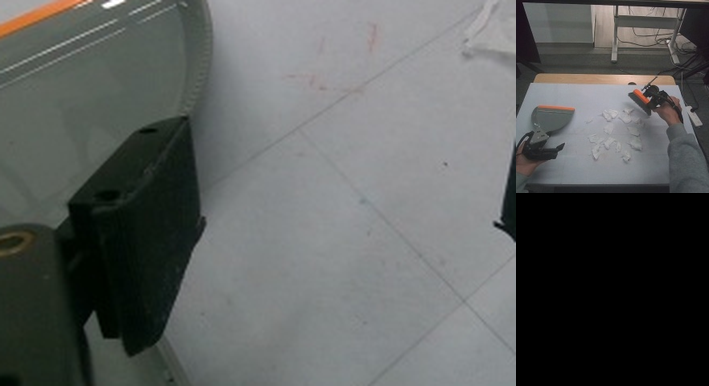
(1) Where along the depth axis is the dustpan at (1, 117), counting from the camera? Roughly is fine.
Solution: 21 centimetres.
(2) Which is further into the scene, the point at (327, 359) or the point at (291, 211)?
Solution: The point at (291, 211).
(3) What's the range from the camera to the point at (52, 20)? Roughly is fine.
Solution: 24 centimetres.
